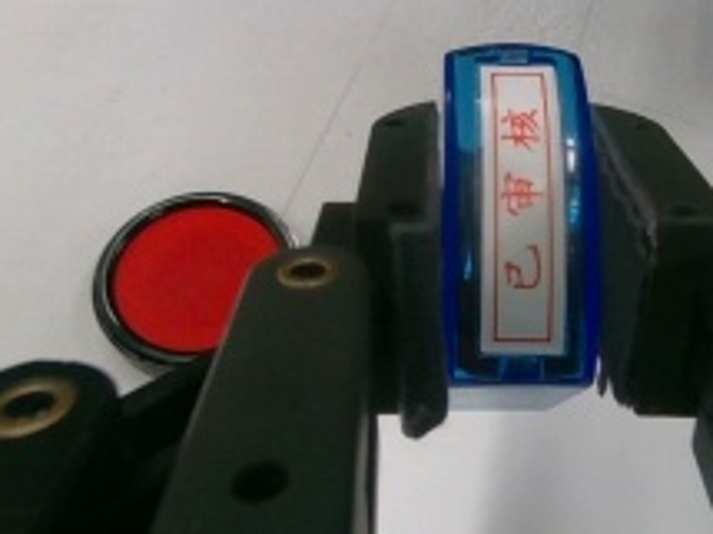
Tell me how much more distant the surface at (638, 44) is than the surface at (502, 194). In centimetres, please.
~24.3 centimetres

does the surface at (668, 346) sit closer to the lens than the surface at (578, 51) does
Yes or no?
yes

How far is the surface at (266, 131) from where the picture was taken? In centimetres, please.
~30.0 centimetres

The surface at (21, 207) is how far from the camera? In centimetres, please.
~28.1 centimetres

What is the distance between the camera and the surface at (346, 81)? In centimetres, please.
~31.5 centimetres

